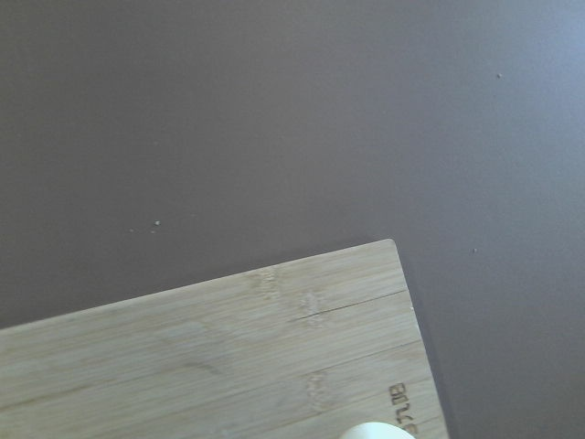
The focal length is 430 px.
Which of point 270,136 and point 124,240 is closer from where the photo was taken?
point 124,240

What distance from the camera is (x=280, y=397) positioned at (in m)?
0.237

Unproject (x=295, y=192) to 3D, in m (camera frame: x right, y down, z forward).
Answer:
(0.002, -0.020, 0.282)

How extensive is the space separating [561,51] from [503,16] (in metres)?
0.059

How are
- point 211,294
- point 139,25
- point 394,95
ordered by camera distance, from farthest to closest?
point 394,95
point 139,25
point 211,294

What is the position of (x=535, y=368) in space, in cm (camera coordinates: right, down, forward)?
(16.5, 10.0, 28.9)

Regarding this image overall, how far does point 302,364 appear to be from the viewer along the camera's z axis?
24.3 cm

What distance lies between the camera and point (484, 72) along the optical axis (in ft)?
1.095

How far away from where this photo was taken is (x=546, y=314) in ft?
0.983

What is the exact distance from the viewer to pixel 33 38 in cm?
26.9

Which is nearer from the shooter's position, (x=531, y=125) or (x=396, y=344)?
(x=396, y=344)

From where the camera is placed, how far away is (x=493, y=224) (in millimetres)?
306

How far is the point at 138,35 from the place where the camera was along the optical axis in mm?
284

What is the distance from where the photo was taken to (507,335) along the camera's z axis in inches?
11.43

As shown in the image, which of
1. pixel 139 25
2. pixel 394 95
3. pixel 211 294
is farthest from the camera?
pixel 394 95

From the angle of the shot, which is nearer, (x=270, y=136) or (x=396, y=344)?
(x=396, y=344)

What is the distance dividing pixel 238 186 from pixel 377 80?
5.24 inches

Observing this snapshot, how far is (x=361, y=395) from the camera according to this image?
0.246 m

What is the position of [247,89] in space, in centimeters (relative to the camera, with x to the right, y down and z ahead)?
(-3.1, -9.1, 29.1)

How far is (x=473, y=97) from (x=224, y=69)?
0.189 metres

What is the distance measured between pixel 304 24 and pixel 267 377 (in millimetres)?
244

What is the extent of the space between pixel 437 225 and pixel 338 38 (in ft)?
0.506

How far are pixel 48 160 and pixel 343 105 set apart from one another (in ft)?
0.637
